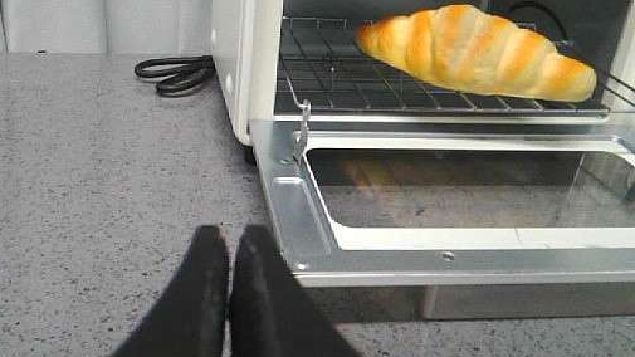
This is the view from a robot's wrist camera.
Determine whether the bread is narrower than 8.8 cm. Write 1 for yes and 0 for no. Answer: 1
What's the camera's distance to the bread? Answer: From where the picture was taken, the bread is about 40.8 cm away.
